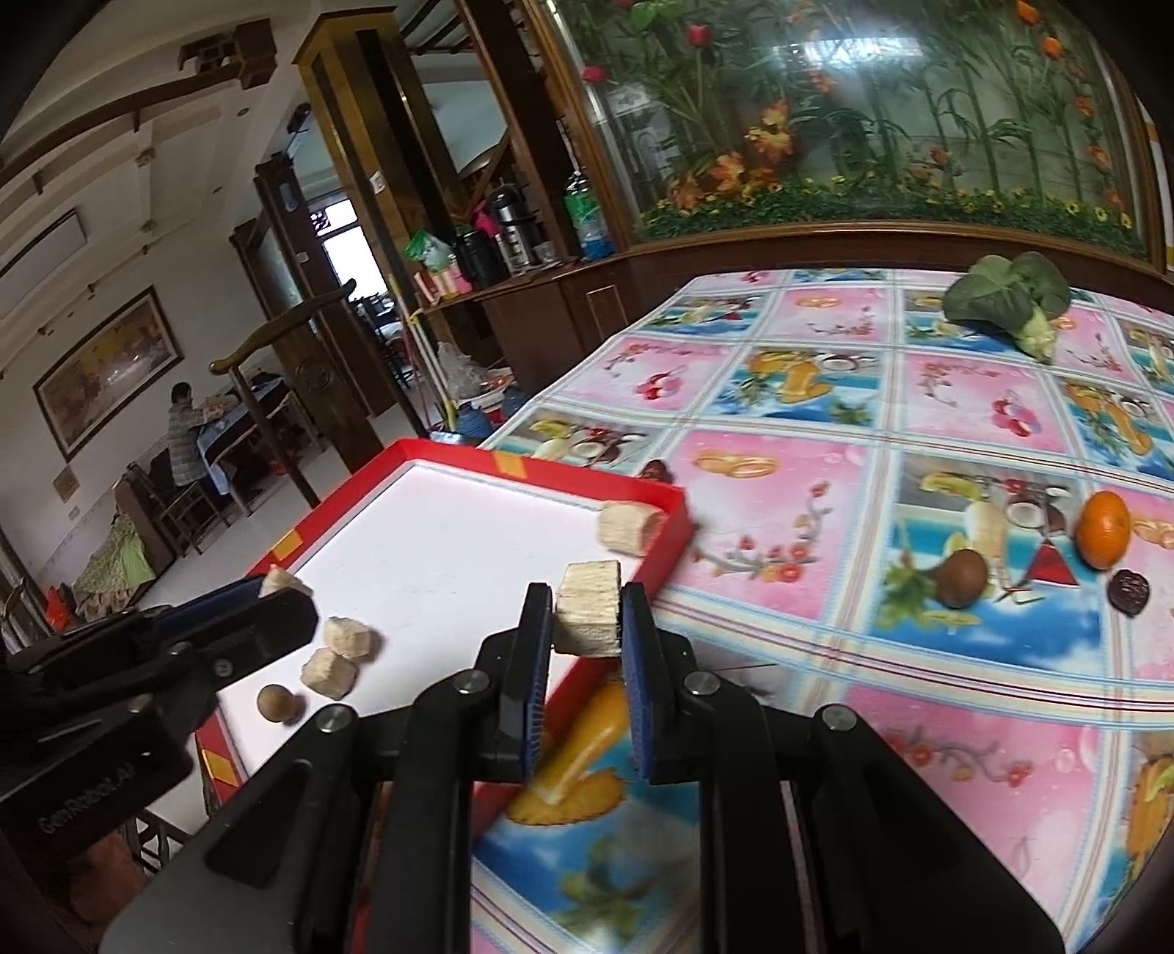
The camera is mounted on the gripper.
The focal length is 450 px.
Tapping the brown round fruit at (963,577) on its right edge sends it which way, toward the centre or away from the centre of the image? toward the centre
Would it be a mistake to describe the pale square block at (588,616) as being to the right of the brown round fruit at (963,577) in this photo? yes
